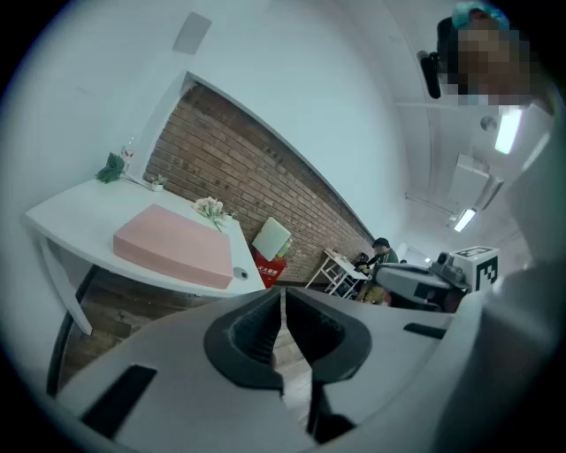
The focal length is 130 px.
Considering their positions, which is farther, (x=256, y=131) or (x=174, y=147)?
(x=256, y=131)

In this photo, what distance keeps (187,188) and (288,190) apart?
840mm

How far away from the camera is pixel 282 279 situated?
1.818m

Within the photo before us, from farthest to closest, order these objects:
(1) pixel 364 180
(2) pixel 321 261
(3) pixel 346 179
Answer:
(2) pixel 321 261, (1) pixel 364 180, (3) pixel 346 179

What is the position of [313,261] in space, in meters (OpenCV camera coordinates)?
(0.487, 0.543, 1.950)

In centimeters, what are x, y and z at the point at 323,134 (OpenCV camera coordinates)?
(34.8, -75.1, 95.7)

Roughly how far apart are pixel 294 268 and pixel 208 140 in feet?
5.655

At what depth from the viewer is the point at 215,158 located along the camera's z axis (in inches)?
32.82

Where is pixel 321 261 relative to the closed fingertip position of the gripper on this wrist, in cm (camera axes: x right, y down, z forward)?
(63.7, 52.3, 194.5)

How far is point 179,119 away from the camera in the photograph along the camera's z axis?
603 millimetres

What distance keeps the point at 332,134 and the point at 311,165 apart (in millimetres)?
339

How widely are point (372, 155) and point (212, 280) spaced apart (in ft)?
6.350

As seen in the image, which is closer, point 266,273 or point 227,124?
point 227,124

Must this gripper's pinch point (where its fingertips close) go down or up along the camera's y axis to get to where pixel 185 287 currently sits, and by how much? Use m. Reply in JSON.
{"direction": "down", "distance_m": 0.106}

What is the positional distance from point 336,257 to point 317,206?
838 millimetres

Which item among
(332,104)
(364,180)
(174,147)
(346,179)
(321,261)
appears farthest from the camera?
(321,261)

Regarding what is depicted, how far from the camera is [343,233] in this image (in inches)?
78.57

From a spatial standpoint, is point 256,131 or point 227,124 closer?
point 227,124

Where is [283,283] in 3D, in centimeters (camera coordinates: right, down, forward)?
(3.2, 84.3, 184.8)

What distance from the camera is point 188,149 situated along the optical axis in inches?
28.53

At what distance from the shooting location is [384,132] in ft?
4.145

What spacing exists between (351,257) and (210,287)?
2.868 metres

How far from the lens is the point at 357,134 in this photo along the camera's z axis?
1103mm

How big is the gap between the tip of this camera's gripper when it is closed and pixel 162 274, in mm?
354

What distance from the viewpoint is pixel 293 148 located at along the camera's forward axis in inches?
36.76

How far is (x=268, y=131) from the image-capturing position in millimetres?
901

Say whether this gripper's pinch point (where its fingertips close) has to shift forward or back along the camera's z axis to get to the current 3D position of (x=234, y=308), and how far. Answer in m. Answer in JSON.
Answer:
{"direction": "back", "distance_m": 0.038}
